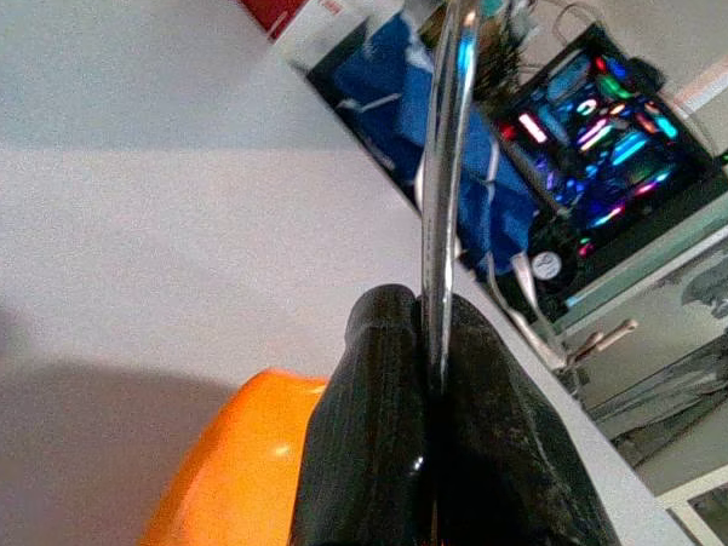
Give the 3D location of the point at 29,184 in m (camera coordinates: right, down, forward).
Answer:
(-0.125, -0.033, 0.185)

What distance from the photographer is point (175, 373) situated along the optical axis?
18.0cm

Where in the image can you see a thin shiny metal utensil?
(446,170)

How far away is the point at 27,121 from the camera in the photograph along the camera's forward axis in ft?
0.670

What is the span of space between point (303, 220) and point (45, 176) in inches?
6.69

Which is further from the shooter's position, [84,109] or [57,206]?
[84,109]

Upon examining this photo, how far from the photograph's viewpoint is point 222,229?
26.1 cm

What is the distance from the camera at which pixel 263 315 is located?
241 mm

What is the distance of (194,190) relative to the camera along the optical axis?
0.867 feet

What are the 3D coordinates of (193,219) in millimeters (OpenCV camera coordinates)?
(-86, -27, 247)

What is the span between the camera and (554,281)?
2.896 feet

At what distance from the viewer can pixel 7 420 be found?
13.2cm

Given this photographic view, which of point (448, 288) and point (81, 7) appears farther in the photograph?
point (81, 7)

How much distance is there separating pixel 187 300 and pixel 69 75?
137mm

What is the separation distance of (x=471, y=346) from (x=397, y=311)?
0.013 metres

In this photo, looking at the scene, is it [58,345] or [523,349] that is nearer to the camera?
[58,345]

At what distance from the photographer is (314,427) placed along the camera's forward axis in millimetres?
64

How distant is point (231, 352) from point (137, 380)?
0.046 metres
